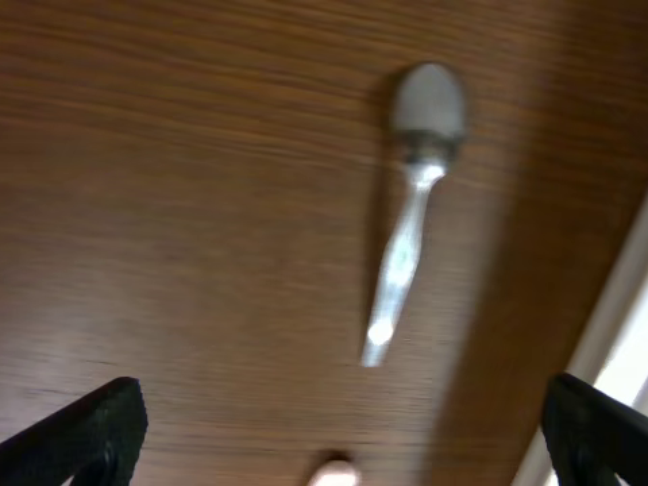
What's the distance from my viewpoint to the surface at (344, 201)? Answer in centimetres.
18.3
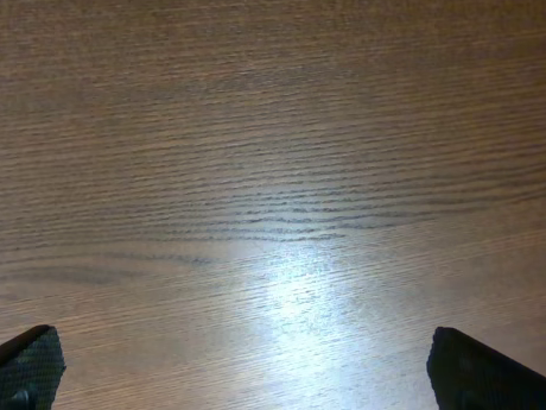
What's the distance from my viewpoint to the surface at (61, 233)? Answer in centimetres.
17.4
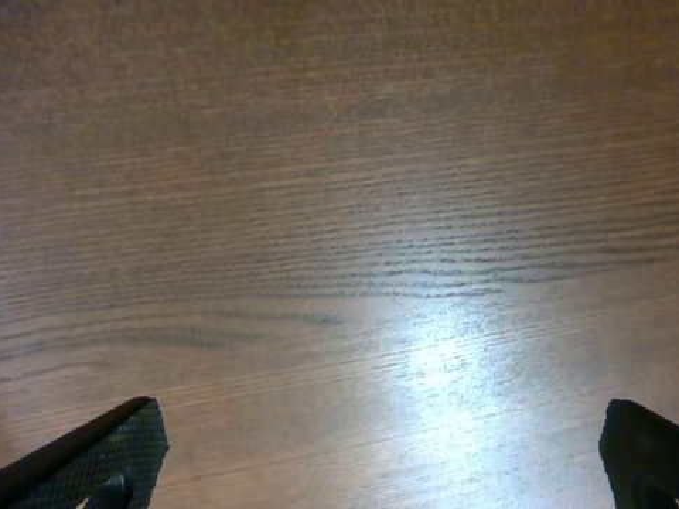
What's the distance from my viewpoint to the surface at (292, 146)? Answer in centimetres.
17.3
